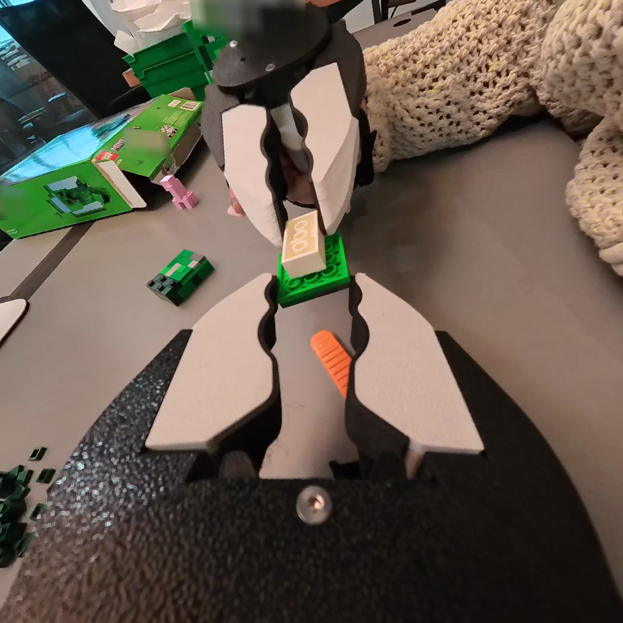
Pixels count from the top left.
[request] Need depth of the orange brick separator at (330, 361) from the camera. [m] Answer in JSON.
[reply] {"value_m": 0.175}
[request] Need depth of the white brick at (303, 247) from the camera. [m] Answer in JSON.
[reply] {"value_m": 0.121}
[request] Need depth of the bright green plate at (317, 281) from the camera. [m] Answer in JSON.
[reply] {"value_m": 0.123}
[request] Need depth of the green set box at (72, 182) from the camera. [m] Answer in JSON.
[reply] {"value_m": 0.382}
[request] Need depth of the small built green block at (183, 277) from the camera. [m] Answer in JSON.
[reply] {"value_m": 0.252}
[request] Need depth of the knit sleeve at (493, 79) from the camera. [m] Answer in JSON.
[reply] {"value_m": 0.221}
